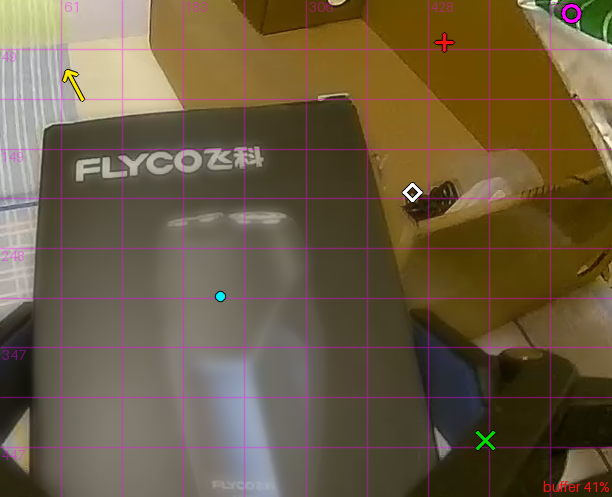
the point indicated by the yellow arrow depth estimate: 509 mm.
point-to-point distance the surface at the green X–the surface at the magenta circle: 197 mm.
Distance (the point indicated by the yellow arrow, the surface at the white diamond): 278 mm.
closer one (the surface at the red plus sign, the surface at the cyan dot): The surface at the cyan dot.
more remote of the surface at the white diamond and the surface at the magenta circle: The surface at the white diamond.
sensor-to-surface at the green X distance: 80 mm.
